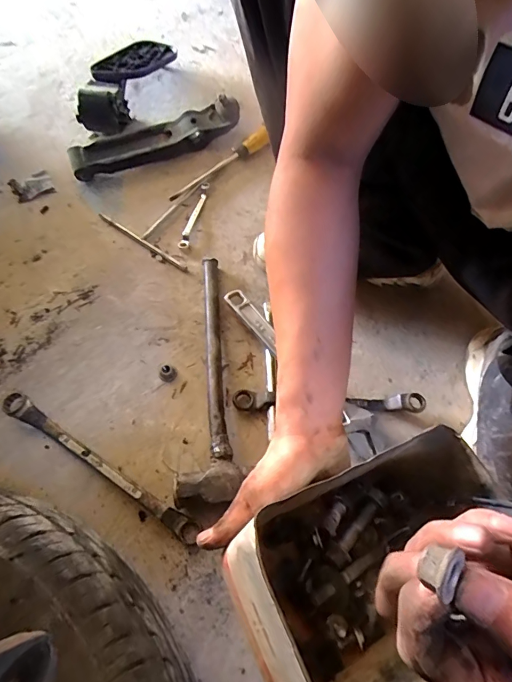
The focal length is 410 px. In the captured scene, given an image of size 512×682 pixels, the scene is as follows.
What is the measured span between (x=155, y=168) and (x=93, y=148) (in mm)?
108

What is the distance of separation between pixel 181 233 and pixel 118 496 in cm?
41.7

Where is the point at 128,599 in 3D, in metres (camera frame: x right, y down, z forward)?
(-0.106, 0.216, 0.342)

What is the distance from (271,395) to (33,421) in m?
0.31

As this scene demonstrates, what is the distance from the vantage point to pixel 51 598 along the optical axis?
302mm

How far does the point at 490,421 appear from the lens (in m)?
0.42

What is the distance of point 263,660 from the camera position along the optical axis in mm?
265

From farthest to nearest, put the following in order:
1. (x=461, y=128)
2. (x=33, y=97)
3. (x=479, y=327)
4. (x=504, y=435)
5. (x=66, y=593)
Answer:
1. (x=33, y=97)
2. (x=479, y=327)
3. (x=504, y=435)
4. (x=66, y=593)
5. (x=461, y=128)

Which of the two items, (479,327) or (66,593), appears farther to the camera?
(479,327)

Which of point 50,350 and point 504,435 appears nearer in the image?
point 504,435

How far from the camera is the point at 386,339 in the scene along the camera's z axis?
597 mm

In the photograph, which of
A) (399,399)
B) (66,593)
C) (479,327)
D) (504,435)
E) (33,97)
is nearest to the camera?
(66,593)

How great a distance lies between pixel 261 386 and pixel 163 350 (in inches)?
5.93

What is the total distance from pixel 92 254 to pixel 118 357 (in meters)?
0.19

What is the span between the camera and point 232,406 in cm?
55.2

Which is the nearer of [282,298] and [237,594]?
[237,594]

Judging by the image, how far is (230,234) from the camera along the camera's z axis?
2.238 feet

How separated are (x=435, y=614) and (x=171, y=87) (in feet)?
3.12

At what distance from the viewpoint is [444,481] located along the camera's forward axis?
29.9 cm

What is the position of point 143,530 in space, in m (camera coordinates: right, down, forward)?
(-0.134, 0.226, 0.486)

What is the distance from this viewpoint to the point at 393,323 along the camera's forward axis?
605 mm

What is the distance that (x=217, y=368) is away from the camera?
0.54 metres

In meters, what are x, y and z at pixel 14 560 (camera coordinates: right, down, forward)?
(-0.184, 0.167, 0.311)
